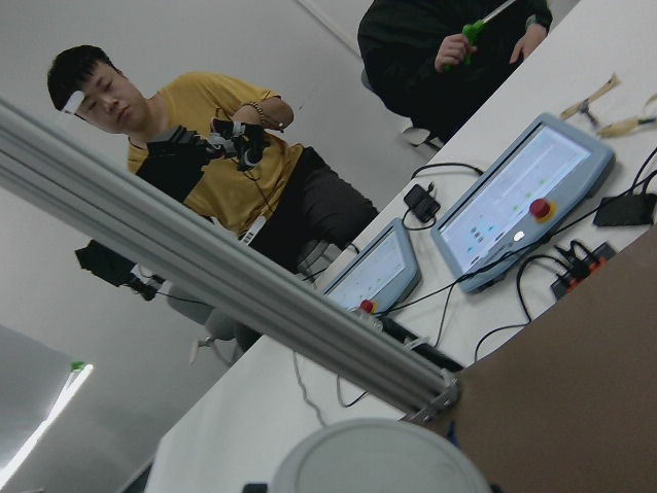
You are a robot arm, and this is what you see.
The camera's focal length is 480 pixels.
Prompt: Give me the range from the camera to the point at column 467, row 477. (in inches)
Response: 9.5 inches

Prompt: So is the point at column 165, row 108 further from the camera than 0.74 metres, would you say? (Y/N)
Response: Y

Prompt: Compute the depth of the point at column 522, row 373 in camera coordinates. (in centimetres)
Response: 50.9 centimetres

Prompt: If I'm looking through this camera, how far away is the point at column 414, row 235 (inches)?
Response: 40.7 inches

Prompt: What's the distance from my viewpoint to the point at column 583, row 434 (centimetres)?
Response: 42.4 centimetres

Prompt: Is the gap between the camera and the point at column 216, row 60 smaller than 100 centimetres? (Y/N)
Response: N

